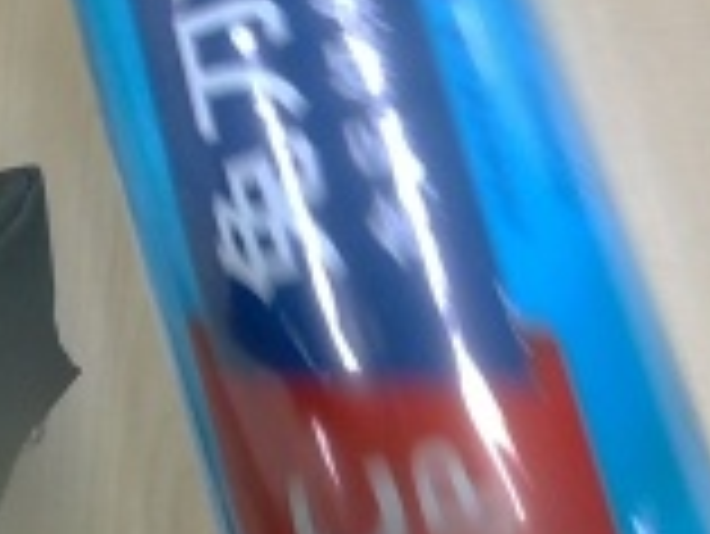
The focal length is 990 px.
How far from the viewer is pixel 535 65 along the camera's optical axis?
11.2 centimetres

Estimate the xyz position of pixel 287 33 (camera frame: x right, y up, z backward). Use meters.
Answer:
(-0.007, 0.025, -0.105)

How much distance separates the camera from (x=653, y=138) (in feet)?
0.775

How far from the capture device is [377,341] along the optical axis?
10.1 centimetres

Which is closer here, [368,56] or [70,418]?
[368,56]

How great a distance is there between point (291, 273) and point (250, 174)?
0.012 meters

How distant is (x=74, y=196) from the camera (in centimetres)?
24.3

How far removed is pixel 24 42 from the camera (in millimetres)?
260

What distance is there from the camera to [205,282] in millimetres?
108

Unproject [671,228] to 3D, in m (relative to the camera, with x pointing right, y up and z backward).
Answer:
(0.074, 0.009, -0.228)

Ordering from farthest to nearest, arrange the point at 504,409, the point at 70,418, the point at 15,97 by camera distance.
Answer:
1. the point at 15,97
2. the point at 70,418
3. the point at 504,409

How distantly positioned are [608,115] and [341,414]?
0.526 ft

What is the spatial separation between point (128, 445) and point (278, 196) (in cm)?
13.3

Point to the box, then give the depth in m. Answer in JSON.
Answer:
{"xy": [377, 228], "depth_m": 0.102}

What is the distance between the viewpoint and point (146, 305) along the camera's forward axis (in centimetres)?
23.2

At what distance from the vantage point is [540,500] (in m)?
0.100

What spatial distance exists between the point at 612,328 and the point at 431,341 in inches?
0.83

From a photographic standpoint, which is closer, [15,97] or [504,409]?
[504,409]
